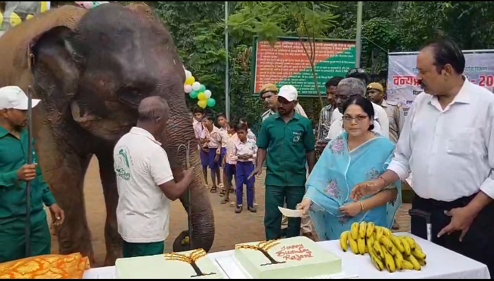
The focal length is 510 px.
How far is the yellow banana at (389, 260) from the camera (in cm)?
220.5
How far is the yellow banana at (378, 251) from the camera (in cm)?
231.2
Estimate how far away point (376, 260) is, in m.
2.25
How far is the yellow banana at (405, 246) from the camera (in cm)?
230.7
